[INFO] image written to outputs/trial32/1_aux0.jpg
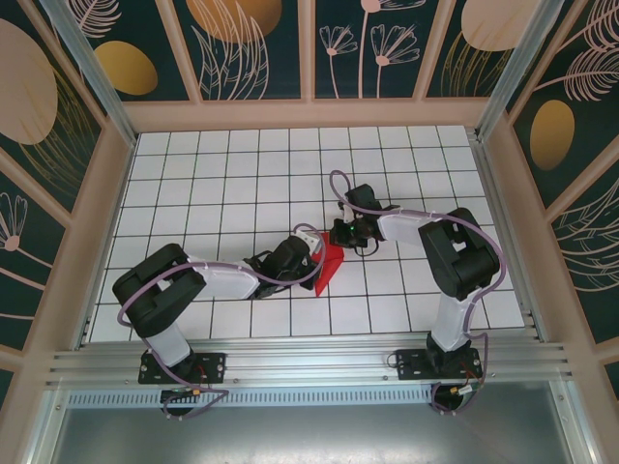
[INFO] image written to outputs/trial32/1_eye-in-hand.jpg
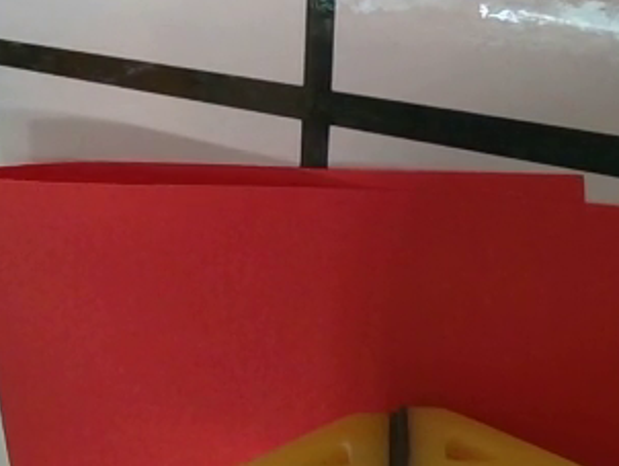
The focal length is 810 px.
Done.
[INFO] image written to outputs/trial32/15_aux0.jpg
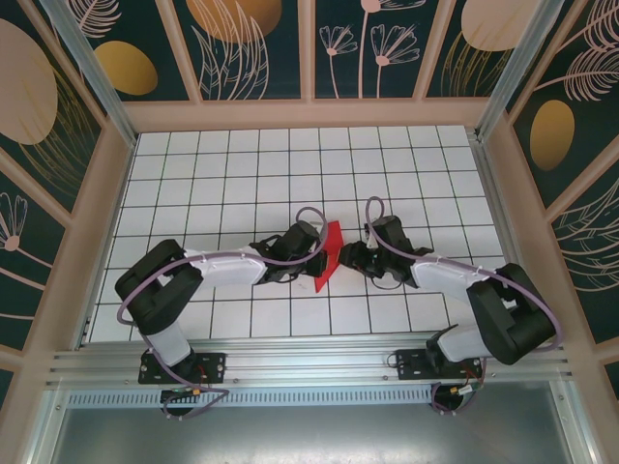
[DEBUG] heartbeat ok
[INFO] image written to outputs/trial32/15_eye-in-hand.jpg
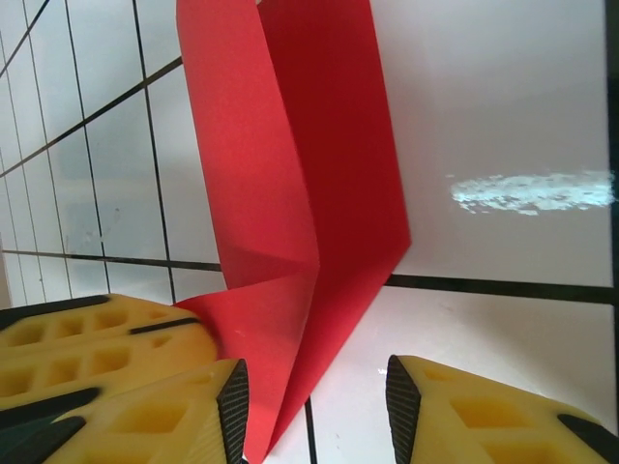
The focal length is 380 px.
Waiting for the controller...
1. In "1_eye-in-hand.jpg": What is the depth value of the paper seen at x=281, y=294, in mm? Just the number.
99
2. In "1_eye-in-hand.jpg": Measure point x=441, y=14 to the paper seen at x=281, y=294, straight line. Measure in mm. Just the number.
38
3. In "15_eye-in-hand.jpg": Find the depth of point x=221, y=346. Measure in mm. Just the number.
132
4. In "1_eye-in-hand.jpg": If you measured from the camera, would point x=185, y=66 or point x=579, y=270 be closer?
point x=579, y=270
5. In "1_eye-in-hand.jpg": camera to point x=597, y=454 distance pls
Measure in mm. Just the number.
83
